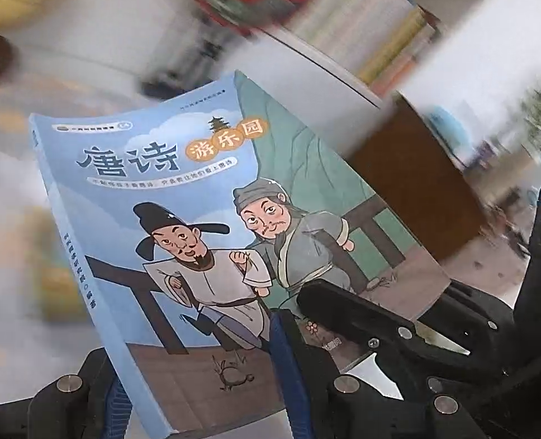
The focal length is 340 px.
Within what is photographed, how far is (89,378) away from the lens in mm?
77

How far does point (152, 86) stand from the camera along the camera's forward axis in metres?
0.509

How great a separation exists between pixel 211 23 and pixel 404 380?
1.691 feet

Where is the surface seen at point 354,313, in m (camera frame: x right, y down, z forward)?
(0.037, 0.039, 0.141)

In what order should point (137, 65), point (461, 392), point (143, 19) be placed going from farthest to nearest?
point (137, 65) > point (143, 19) > point (461, 392)

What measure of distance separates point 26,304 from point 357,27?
72.5 cm

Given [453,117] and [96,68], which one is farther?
[453,117]

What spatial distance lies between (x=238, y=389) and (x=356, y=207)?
122 mm

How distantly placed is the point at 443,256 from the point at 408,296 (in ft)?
1.724

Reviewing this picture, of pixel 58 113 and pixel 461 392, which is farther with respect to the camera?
pixel 58 113

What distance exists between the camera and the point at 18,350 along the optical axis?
19.1cm

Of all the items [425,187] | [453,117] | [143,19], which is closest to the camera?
[143,19]

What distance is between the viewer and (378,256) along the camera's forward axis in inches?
7.03

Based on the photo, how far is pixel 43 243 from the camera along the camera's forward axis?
254mm

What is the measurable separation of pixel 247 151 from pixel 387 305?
11.8cm

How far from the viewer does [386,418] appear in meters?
0.068

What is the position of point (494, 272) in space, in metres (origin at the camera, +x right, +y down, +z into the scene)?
(0.677, 0.146, 0.861)

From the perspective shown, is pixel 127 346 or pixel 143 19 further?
pixel 143 19

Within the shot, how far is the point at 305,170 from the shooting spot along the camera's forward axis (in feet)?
0.669

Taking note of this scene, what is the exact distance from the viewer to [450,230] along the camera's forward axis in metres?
0.608

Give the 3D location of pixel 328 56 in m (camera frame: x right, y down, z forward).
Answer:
(0.134, -0.343, 0.666)

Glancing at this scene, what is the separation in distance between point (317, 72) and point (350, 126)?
0.636 feet

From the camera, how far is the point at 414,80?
2.325 ft
